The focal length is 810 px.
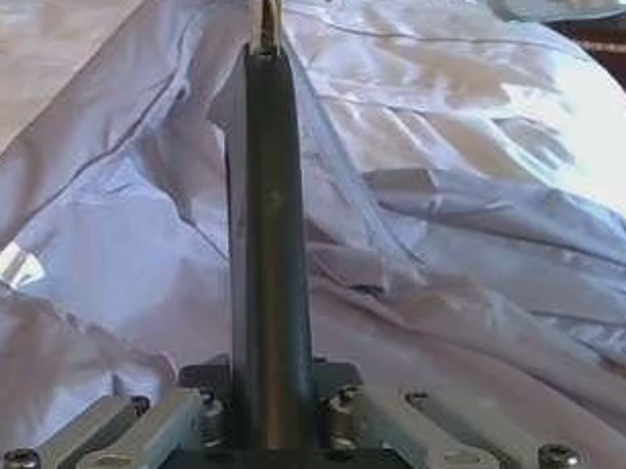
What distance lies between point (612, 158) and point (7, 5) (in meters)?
0.874

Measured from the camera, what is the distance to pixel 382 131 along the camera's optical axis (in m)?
0.948

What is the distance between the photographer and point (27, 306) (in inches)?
17.50

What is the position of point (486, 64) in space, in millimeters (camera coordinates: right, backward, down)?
(221, -1059, -221)

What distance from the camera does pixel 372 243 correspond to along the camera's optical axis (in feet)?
2.047

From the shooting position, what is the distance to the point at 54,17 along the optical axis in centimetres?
114.6

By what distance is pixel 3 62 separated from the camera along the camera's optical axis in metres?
1.048

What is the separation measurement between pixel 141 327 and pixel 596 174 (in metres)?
0.557

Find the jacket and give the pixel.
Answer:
[96,308]

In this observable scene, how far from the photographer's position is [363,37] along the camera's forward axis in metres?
1.147

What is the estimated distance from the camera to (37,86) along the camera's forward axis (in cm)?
98.5

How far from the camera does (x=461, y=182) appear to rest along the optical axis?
2.448ft

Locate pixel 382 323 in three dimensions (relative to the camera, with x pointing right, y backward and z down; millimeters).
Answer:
(48, -585, 63)

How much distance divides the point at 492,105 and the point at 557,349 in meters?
0.456
